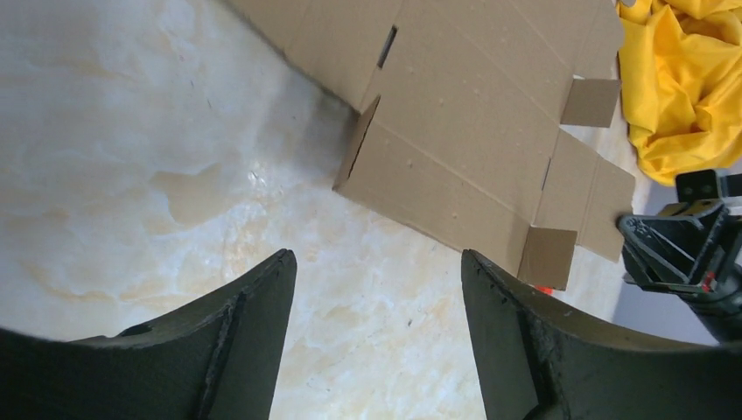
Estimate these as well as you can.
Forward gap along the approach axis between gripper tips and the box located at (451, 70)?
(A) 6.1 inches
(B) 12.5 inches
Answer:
(A)
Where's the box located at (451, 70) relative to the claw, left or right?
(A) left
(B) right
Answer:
(B)
